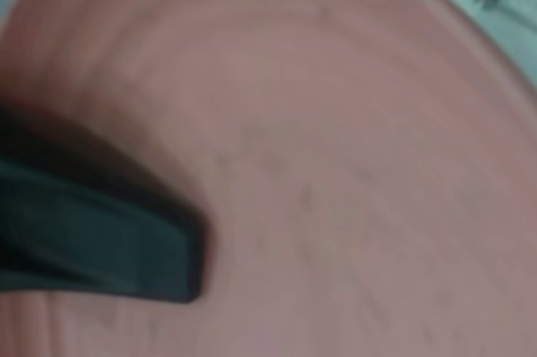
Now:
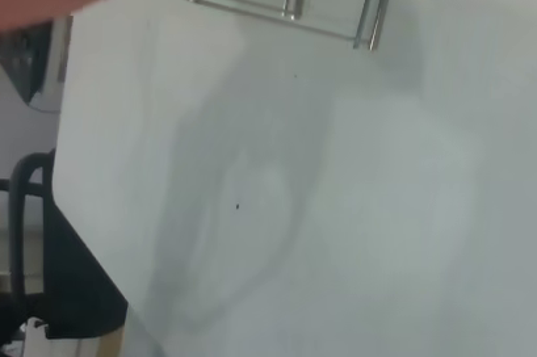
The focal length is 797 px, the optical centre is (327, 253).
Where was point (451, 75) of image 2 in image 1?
out of view
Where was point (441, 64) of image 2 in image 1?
out of view
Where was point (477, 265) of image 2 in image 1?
out of view
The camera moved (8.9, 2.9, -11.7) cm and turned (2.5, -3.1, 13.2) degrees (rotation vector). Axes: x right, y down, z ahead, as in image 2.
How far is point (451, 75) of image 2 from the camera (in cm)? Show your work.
In image 1: out of view, so can't triangulate
Estimated depth: about 38.6 cm
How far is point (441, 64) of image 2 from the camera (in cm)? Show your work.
In image 1: out of view, so can't triangulate
Estimated depth: about 39.1 cm
